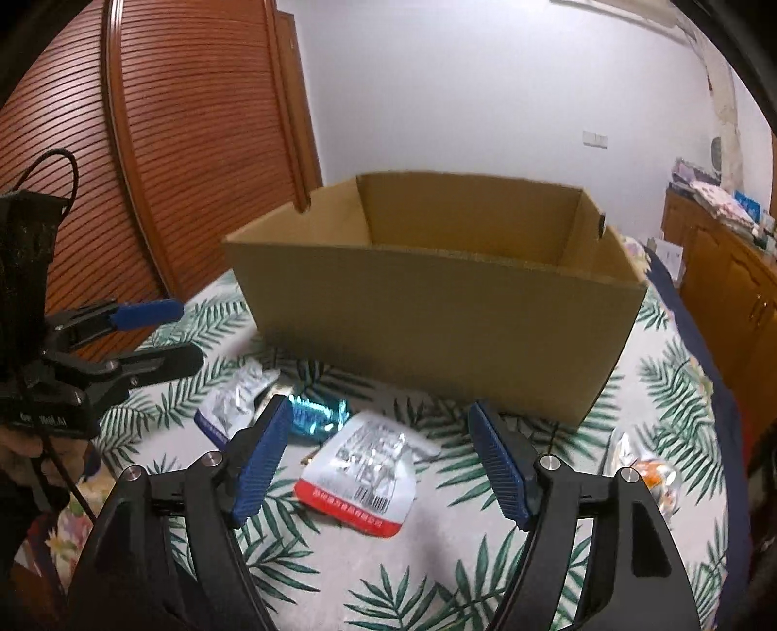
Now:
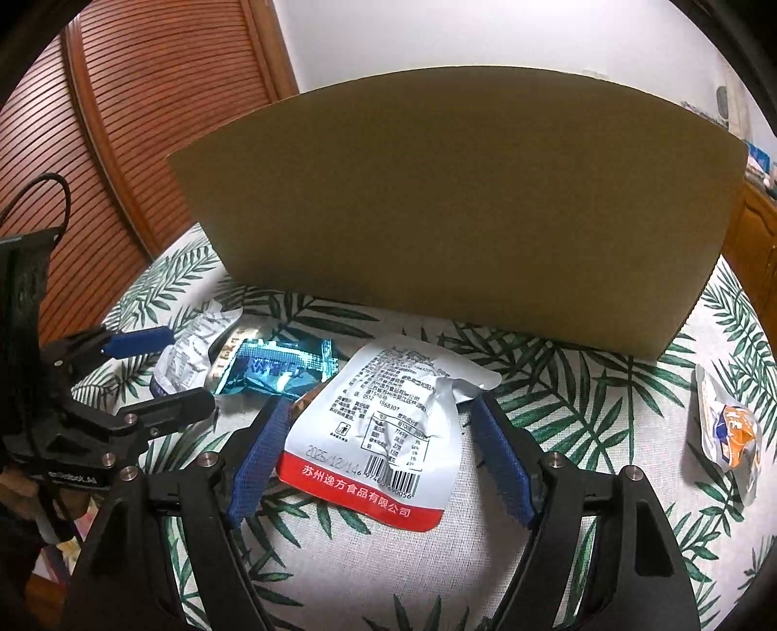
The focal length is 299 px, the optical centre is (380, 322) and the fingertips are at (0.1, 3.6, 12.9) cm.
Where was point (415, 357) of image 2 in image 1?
[388, 430]
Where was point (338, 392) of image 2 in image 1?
[341, 445]
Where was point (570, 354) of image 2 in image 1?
[509, 419]
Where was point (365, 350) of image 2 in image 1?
[359, 417]
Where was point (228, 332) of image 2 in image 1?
[269, 387]
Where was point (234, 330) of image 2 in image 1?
[273, 386]
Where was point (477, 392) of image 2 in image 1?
[426, 456]
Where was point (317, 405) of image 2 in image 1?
[327, 450]
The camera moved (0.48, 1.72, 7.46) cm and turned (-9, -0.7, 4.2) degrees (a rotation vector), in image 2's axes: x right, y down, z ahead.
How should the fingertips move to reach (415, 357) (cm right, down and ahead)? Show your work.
Same point in image 1: (388, 430)
Lens distortion: too large to triangulate
Depth by eye ≈ 12.2 cm
Right of the camera = (x − centre x) × depth / focal length = (415 − 380) × 12.2 / 299 = 1.4 cm
Down from the camera = (y − centre y) × depth / focal length = (357 − 322) × 12.2 / 299 = 1.4 cm
Offset = (right, down, depth) − fingertips = (1.4, 1.4, 12.2) − (0.1, 3.6, 12.9) = (1.3, -2.2, -0.7) cm
Would the fingertips close on that exact spot? no
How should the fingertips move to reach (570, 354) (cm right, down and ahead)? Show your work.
Same point in image 1: (509, 419)
Lens distortion: too large to triangulate
Depth by eye ≈ 12.8 cm
Right of the camera ≈ 9.5 cm
Down from the camera ≈ 1.6 cm
Offset = (right, down, depth) − fingertips = (9.5, 1.6, 12.8) − (0.1, 3.6, 12.9) = (9.4, -2.0, -0.1) cm
Would the fingertips close on that exact spot? no
